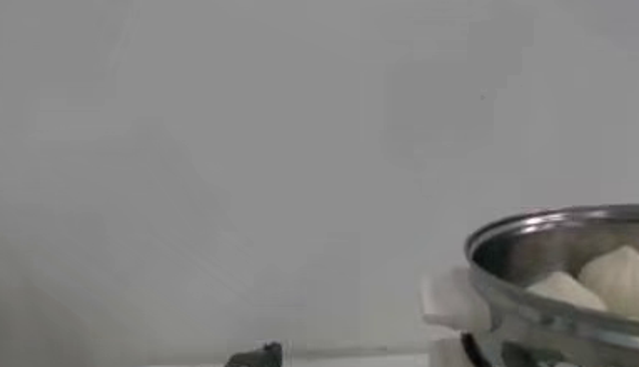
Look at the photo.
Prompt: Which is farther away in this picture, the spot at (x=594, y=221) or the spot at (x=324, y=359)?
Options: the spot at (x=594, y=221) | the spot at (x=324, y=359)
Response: the spot at (x=324, y=359)

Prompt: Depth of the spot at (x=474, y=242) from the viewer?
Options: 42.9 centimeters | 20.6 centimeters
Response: 42.9 centimeters

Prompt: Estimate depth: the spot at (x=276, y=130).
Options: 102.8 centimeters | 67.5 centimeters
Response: 67.5 centimeters

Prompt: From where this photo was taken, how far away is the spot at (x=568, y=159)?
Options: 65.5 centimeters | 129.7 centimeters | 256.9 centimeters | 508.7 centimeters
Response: 65.5 centimeters

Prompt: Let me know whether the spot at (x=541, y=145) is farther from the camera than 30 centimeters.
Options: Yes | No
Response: Yes

